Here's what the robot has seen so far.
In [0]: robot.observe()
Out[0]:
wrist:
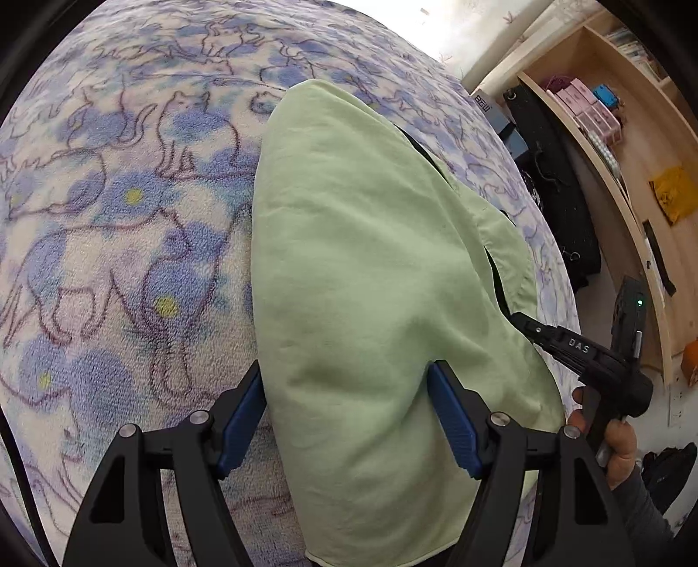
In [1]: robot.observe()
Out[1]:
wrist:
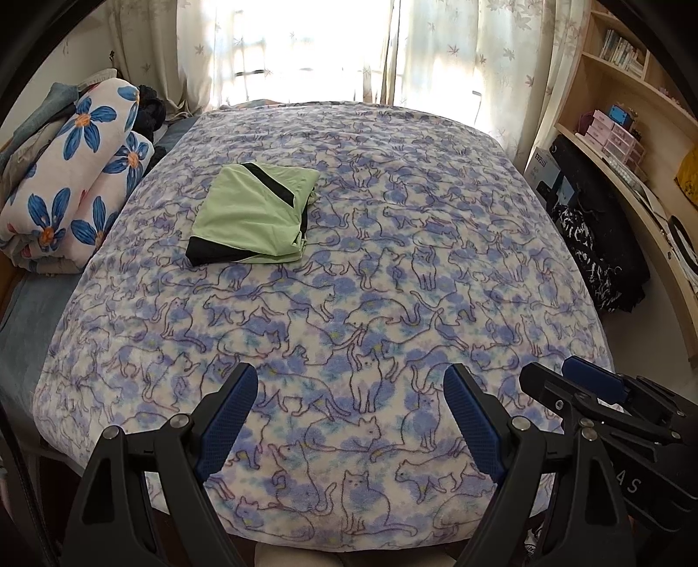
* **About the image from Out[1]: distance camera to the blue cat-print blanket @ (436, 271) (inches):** 19.6
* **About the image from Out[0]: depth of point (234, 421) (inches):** 2.9
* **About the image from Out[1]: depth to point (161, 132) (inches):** 35.9
